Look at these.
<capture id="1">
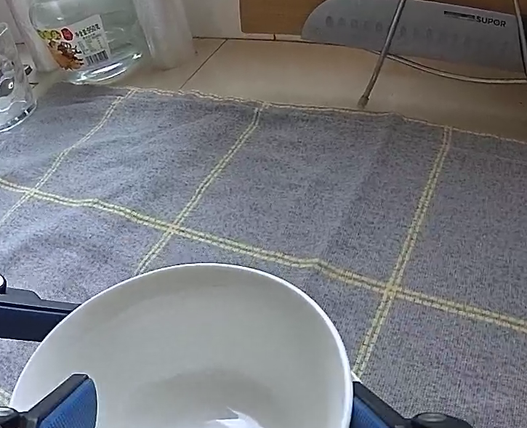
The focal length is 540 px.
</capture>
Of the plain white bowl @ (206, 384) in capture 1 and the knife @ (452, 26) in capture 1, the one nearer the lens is the plain white bowl.
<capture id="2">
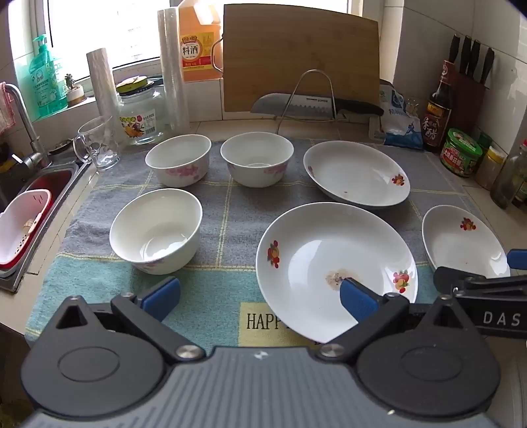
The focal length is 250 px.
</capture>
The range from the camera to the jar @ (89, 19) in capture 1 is 19.5 inches.
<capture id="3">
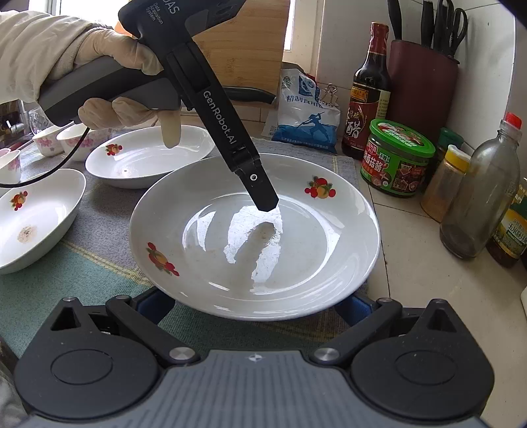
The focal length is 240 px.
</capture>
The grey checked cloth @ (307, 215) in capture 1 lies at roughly 14.1 inches from the camera.
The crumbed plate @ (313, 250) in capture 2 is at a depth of 11.4 inches.
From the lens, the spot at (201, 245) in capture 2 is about 11.9 inches away.
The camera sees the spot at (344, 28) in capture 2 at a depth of 15.7 inches.
